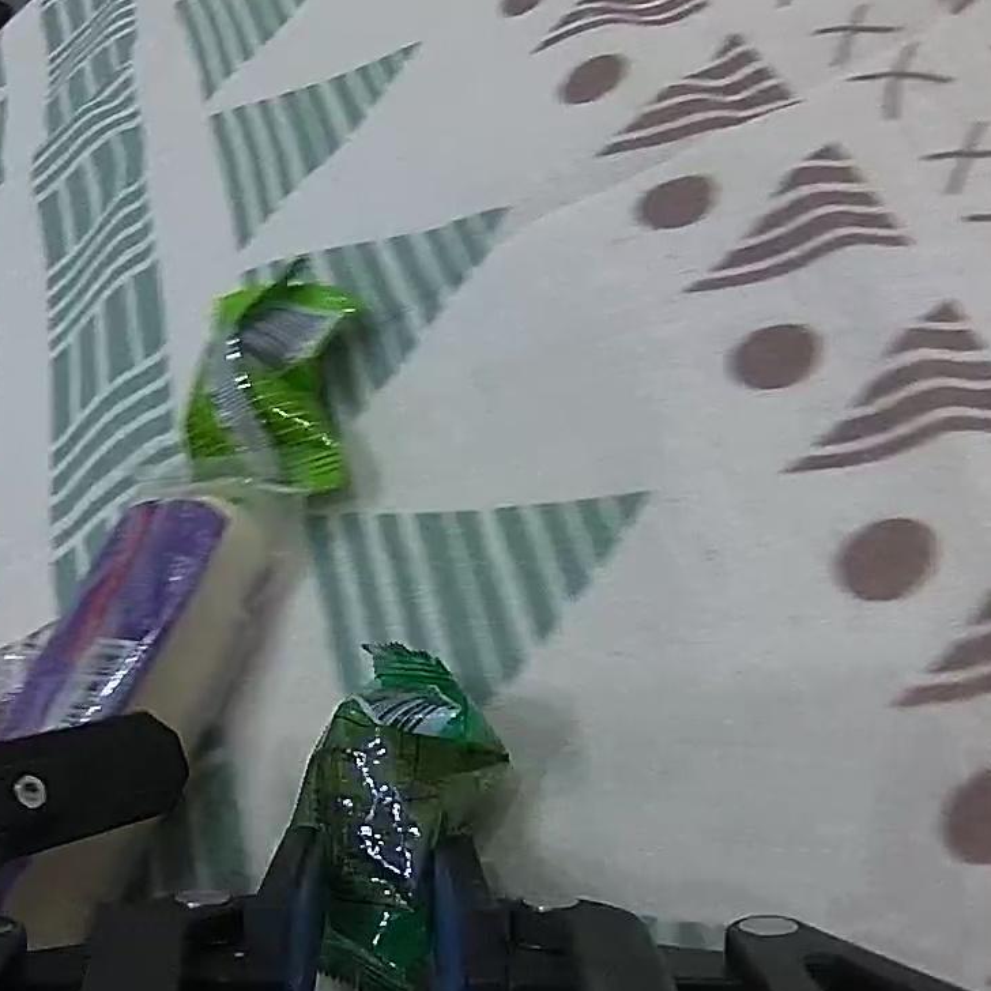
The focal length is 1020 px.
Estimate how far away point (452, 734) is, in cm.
14.2
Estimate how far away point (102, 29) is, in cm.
38.1
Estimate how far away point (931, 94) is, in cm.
16.9
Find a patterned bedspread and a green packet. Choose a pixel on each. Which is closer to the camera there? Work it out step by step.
Patterned bedspread: pixel (863, 170), depth ≈ 17.4 cm
Green packet: pixel (402, 767), depth ≈ 14.2 cm
Depths: 14.2 < 17.4
Answer: green packet
